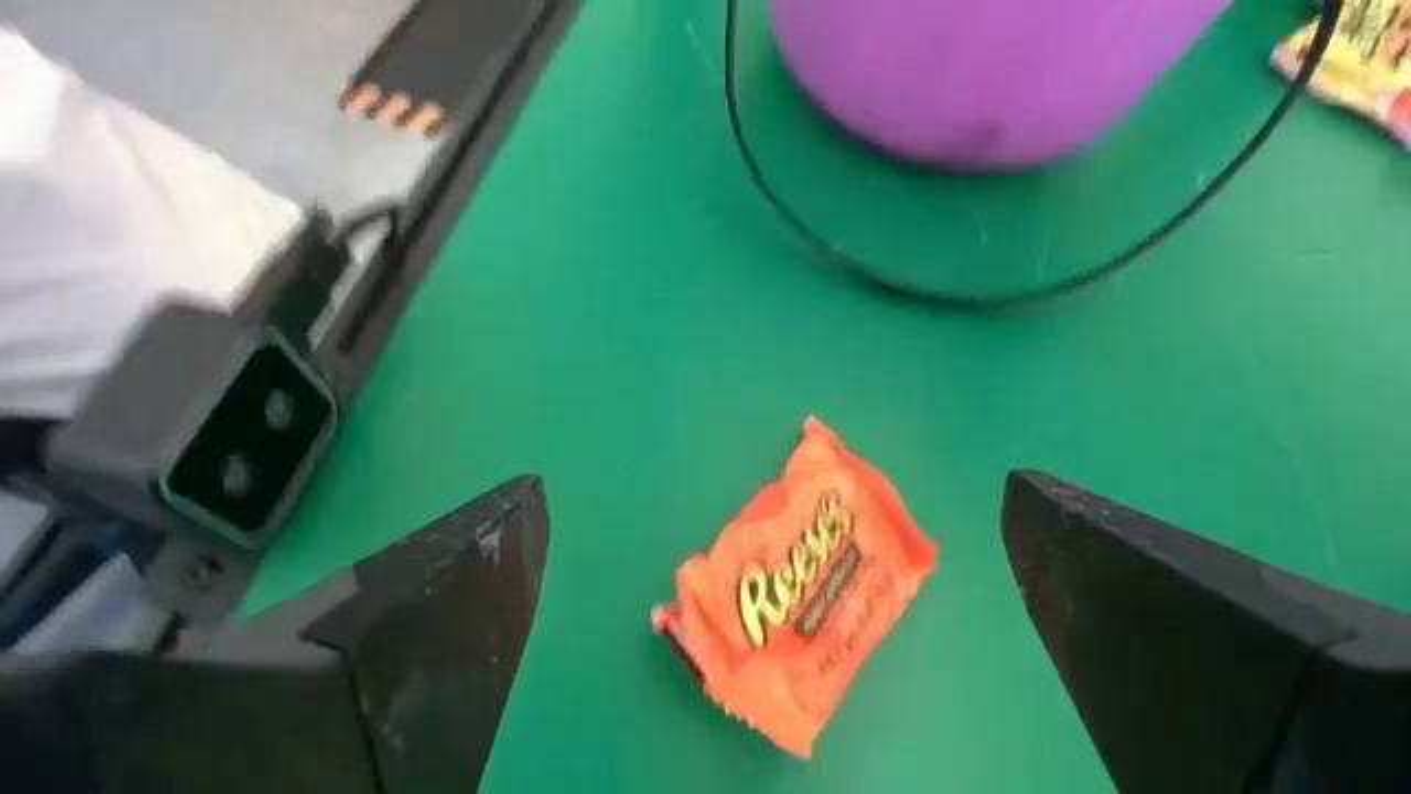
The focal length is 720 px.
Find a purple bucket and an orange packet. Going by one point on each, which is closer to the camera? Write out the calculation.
Purple bucket: at (977, 84), depth ≈ 22.1 cm
Orange packet: at (801, 585), depth ≈ 17.9 cm
Comparison: 17.9 < 22.1
Answer: orange packet
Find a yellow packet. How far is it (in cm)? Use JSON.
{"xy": [1359, 80], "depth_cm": 31.6}
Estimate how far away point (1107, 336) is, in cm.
25.1
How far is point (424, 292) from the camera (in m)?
0.232
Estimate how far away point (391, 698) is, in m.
0.065
